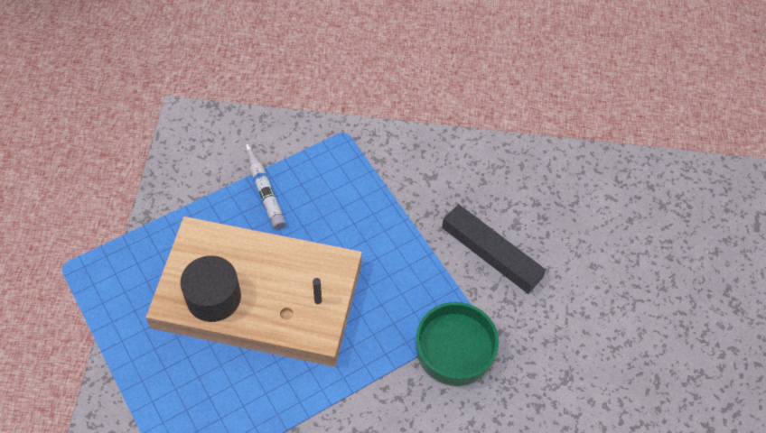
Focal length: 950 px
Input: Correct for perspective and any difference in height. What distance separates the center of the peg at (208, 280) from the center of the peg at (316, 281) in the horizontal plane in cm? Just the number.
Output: 10.4
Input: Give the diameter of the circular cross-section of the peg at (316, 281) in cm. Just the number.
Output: 0.8
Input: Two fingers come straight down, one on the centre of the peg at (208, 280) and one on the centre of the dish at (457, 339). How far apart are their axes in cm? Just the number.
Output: 24.6
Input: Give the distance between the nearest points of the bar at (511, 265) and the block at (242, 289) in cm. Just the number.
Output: 9.8
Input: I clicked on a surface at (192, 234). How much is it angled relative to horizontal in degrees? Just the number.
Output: 0
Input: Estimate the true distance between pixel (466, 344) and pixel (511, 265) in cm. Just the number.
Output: 9.8
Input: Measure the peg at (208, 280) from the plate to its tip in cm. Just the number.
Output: 3.7
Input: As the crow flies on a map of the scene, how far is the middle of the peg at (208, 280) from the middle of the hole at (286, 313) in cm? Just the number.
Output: 7.5
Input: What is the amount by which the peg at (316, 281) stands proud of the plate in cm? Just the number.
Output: 4.3
